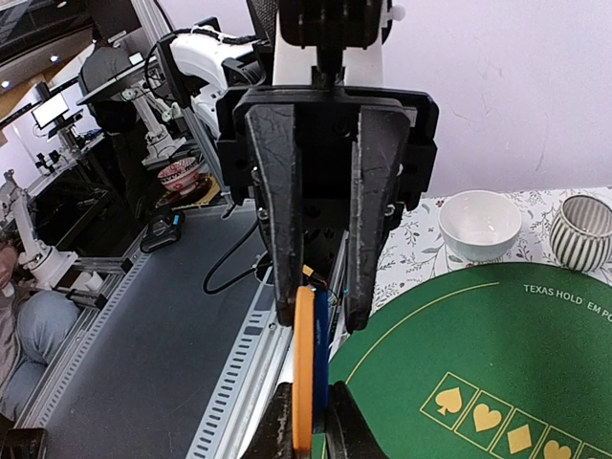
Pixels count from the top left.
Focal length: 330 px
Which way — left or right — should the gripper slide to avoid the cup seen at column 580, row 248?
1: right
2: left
2
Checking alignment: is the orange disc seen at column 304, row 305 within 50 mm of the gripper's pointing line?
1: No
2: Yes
2
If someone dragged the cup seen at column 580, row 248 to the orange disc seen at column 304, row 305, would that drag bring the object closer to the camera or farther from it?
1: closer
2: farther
1
